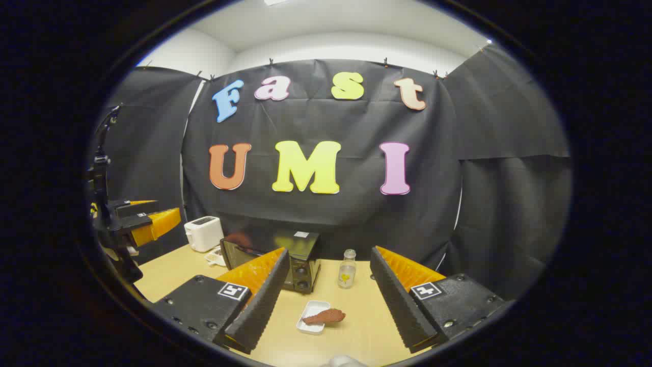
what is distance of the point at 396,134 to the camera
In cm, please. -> about 78.5 centimeters
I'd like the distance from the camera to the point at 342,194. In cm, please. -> about 81.9 centimeters
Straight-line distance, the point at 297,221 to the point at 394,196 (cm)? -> about 53.3 centimeters
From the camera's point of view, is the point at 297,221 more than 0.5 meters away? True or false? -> true
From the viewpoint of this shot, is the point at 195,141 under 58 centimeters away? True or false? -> false
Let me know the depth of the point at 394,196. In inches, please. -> about 31.1 inches
